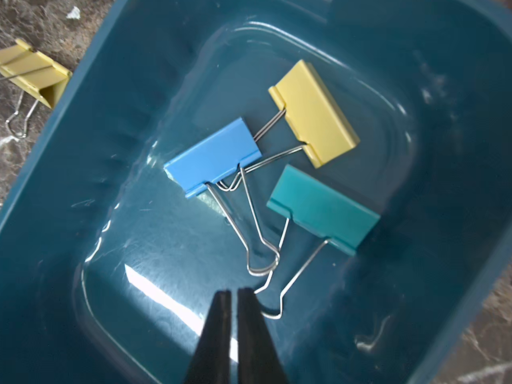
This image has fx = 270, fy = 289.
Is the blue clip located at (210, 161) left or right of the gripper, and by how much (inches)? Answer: left by 0.5 inches
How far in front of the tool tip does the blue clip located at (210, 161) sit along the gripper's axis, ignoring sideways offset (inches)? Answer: roughly 2.9 inches
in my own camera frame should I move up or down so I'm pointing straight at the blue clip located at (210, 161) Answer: up
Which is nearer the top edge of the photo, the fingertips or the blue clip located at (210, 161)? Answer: the blue clip located at (210, 161)
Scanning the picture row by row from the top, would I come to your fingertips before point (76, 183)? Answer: no
